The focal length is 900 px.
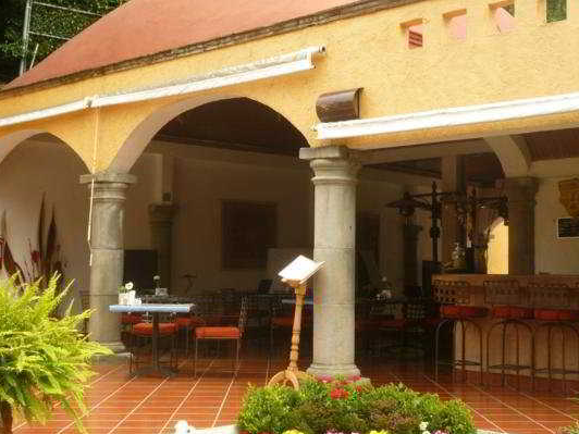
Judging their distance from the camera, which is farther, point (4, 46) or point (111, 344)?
point (4, 46)

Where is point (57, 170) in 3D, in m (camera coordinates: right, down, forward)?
(-3.70, -0.75, 14.33)

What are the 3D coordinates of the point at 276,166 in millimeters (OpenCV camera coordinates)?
(-233, -937, 16732)

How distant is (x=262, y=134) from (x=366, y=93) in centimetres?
784

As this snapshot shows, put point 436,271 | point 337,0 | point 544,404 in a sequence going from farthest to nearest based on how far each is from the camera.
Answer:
1. point 436,271
2. point 337,0
3. point 544,404

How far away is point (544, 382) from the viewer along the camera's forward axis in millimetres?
8682

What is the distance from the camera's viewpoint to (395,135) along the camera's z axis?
7.59 metres

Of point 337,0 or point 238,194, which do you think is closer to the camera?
point 337,0

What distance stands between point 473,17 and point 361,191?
1141cm

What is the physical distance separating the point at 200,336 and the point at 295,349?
167 cm

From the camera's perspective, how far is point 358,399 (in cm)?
623

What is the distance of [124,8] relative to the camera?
12600mm

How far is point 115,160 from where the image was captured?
10.1 m

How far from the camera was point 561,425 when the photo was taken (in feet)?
21.9

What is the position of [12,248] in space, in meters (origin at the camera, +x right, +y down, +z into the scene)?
(-4.20, 0.48, 13.68)

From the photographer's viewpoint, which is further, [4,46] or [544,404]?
[4,46]

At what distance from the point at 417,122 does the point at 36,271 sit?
8.59 metres

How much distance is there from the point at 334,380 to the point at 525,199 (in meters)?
5.45

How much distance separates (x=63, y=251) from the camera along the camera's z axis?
14.5 metres

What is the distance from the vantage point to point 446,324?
39.1 feet

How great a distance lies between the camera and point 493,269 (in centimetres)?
2324

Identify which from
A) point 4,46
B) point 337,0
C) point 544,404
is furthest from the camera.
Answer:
point 4,46

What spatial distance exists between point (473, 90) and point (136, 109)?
4210 millimetres
